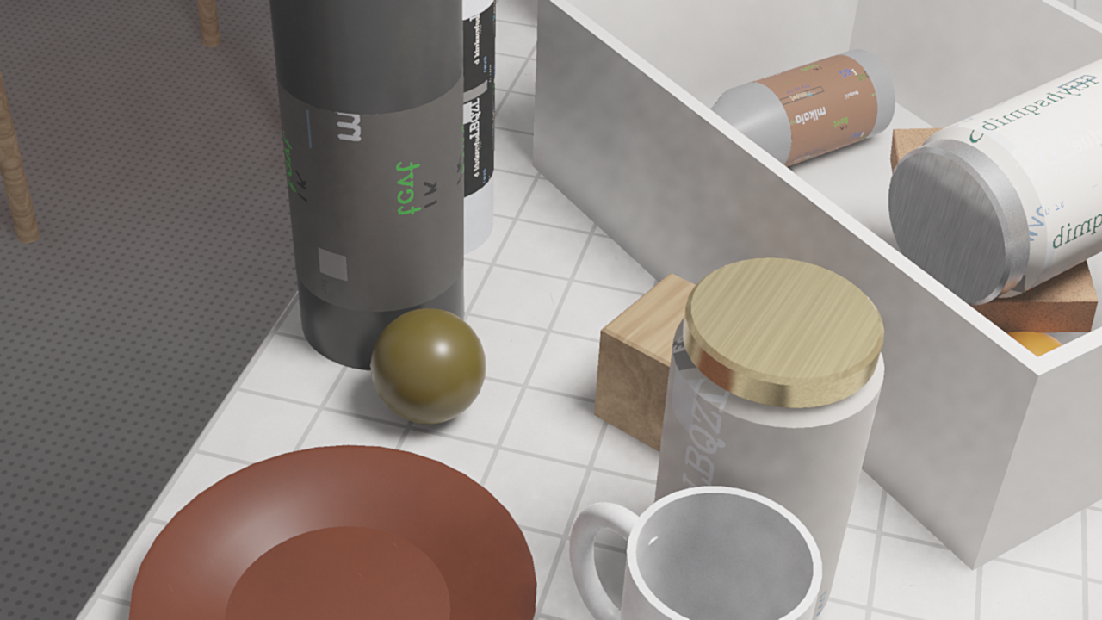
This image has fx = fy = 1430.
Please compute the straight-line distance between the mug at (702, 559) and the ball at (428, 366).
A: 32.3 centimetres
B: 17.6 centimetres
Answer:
B
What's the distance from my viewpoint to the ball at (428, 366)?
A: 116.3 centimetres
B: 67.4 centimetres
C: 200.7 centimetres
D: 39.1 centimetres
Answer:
B
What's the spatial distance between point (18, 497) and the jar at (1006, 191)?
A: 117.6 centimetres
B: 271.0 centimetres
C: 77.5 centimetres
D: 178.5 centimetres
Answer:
A
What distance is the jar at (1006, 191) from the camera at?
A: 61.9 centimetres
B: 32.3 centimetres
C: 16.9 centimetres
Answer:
A
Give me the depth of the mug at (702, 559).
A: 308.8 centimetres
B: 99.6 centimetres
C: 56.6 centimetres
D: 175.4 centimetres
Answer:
C
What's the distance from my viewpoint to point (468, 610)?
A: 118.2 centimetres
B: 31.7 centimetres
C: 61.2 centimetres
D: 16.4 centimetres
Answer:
C
